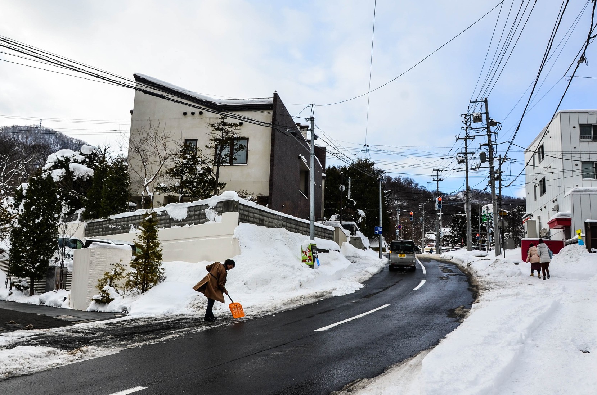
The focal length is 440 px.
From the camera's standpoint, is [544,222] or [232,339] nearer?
[232,339]

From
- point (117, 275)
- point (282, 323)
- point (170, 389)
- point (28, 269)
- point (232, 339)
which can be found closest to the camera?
point (170, 389)

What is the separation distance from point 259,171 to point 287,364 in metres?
22.5

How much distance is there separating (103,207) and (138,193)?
559 centimetres

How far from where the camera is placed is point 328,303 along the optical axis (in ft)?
44.7

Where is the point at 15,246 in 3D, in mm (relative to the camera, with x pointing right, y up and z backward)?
(-13467, -2321, -20655)

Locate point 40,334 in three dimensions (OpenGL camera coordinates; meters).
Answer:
(-5.27, -2.80, -8.87)

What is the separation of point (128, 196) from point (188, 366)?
67.9ft

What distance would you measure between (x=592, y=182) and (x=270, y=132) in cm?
2235

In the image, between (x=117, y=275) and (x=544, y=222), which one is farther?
(x=544, y=222)

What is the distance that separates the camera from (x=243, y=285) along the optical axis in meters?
15.6

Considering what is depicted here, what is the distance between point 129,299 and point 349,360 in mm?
9639

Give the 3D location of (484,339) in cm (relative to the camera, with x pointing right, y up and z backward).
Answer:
(295, -225, -715)

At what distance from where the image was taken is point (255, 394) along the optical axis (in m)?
5.08

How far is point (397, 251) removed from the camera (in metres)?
28.1

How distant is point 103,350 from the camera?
7369 mm

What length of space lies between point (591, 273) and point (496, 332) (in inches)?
618

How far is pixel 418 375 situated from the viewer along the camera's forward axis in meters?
5.55

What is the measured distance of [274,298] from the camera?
14408 millimetres

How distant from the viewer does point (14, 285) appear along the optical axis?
21.6 meters

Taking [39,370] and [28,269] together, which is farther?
[28,269]

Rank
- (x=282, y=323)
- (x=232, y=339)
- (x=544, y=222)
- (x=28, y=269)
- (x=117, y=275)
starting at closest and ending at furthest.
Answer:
(x=232, y=339) < (x=282, y=323) < (x=117, y=275) < (x=28, y=269) < (x=544, y=222)

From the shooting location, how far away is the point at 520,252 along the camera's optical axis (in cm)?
3288
